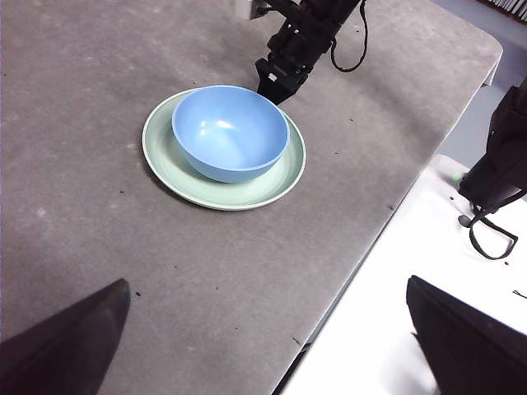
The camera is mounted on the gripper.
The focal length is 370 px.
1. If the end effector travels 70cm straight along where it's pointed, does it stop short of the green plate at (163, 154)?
nope
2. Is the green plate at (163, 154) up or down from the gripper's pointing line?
down
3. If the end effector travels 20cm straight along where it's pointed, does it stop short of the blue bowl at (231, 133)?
yep
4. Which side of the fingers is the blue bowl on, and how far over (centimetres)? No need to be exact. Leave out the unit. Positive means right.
-5
